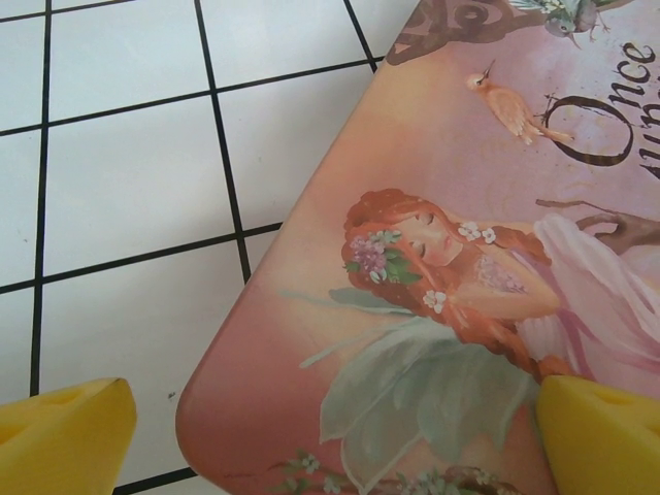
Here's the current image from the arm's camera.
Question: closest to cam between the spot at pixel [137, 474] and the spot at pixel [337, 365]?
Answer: spot at pixel [337, 365]

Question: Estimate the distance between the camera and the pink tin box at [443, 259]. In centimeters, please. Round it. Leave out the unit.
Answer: 11

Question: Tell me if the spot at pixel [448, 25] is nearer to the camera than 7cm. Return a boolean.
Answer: False

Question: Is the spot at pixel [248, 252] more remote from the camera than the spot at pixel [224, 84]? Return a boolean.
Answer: False

